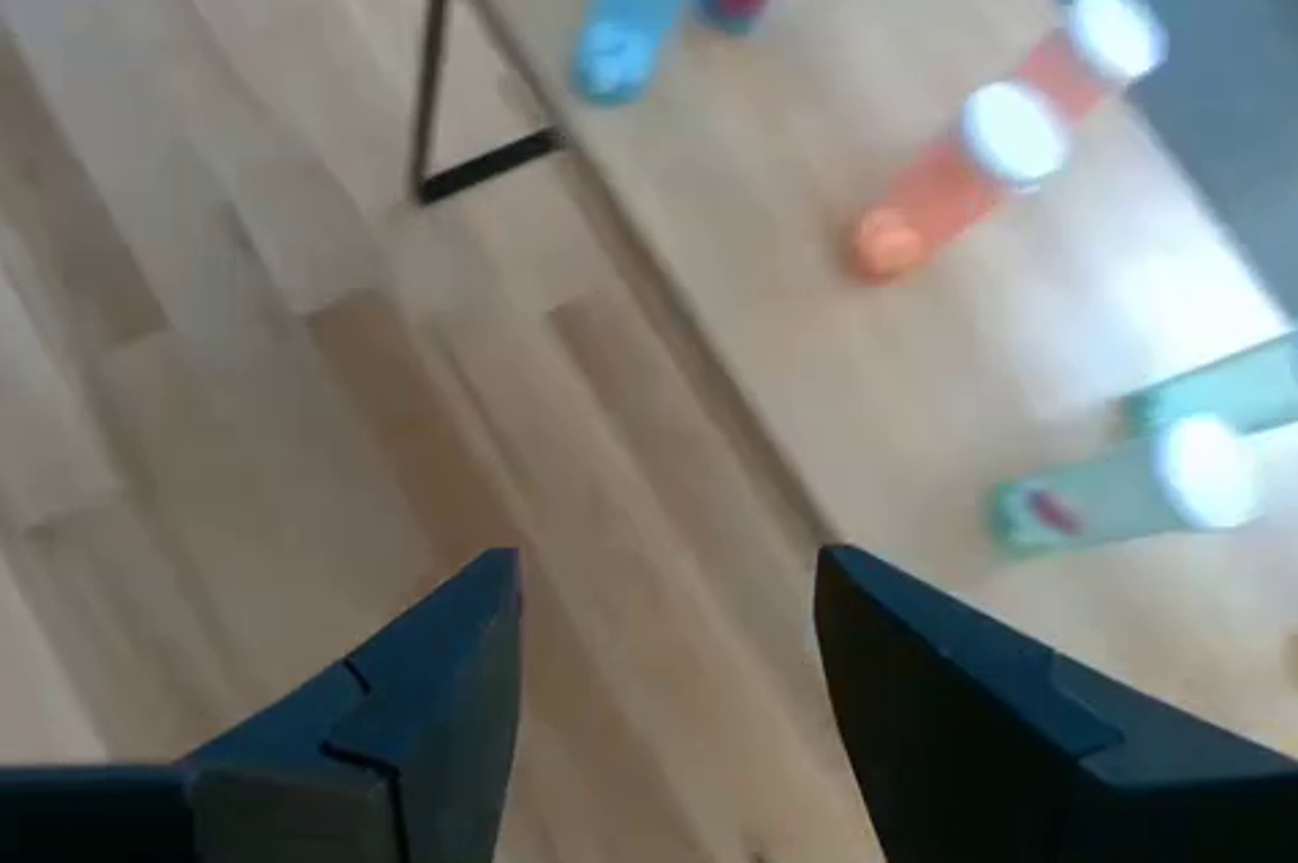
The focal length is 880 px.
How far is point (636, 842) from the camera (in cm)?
34.1
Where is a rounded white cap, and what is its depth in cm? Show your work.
Position in the image: (1014, 128)
Opposite edges: (973, 93), (1052, 172)
Size in pixels = sqrt((1052 - 973)^2 + (172 - 93)^2) = 112 px
Physical size: about 2.6 cm
Distance from the camera = focal length * physical size / size in pixels = 880 * 2.6 / 112 = 20.4 cm
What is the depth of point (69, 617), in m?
0.31
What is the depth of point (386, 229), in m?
0.38
